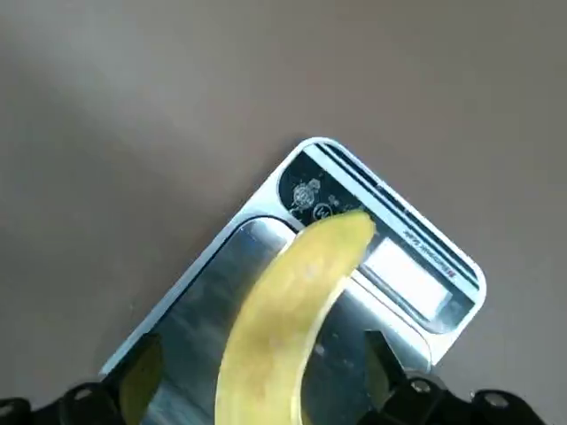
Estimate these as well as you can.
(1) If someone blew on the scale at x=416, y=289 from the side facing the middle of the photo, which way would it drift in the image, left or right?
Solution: Right
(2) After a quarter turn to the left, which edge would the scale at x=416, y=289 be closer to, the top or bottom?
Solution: Top
